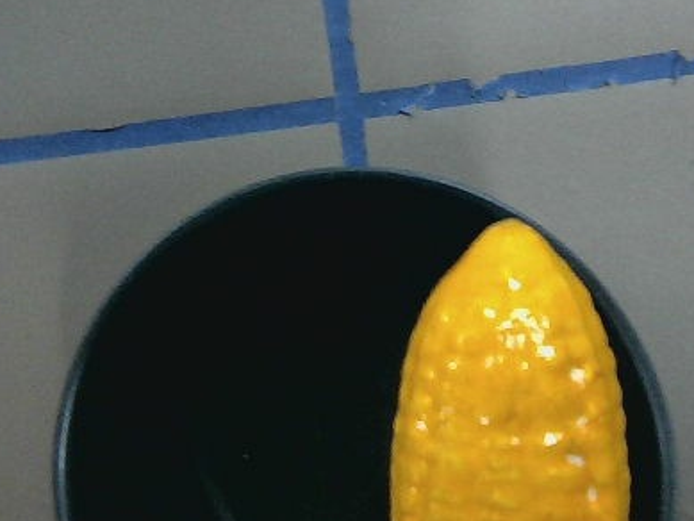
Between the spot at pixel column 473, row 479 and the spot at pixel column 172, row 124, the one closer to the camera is the spot at pixel column 473, row 479.
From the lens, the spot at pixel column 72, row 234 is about 0.349 m away.
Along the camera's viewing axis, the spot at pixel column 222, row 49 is 0.334 m out.
